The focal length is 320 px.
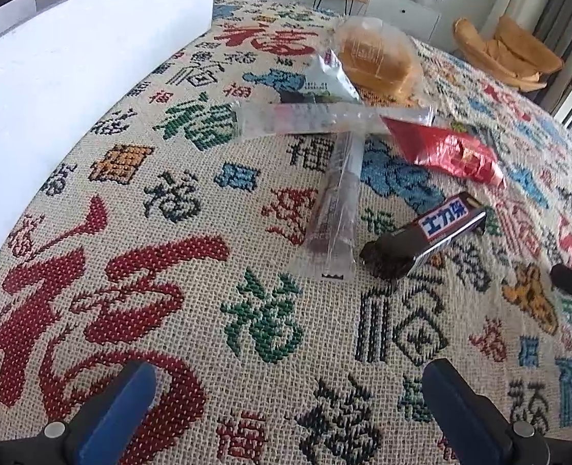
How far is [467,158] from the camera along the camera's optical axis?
0.669ft

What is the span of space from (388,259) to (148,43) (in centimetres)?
25.8

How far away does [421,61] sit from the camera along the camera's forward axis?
0.398m

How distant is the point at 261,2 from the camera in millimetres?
473

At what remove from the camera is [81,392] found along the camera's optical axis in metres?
0.097

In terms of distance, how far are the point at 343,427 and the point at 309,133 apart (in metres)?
0.172

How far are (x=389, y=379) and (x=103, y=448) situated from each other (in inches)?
4.55

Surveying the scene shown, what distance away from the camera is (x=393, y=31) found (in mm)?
274

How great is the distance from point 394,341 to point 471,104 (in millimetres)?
358

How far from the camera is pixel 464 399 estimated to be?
0.073m

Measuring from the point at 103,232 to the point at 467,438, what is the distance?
0.176 metres

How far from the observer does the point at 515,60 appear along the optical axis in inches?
57.95

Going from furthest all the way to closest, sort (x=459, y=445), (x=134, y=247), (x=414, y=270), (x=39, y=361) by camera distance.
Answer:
1. (x=414, y=270)
2. (x=134, y=247)
3. (x=39, y=361)
4. (x=459, y=445)

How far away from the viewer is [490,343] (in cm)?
14.2

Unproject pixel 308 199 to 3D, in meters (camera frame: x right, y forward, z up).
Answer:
(0.013, 0.180, 0.019)

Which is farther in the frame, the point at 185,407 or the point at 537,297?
the point at 537,297

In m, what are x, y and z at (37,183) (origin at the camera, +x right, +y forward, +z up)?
(-0.154, 0.151, 0.036)

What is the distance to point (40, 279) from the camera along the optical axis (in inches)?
4.81

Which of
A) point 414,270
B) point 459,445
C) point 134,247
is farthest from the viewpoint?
point 414,270

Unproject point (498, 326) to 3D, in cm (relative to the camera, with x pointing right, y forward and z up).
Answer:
(12.4, 14.8, -5.1)

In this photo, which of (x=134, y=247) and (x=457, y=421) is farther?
(x=134, y=247)

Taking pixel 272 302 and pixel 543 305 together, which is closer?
pixel 272 302

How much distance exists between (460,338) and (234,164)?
0.161 m
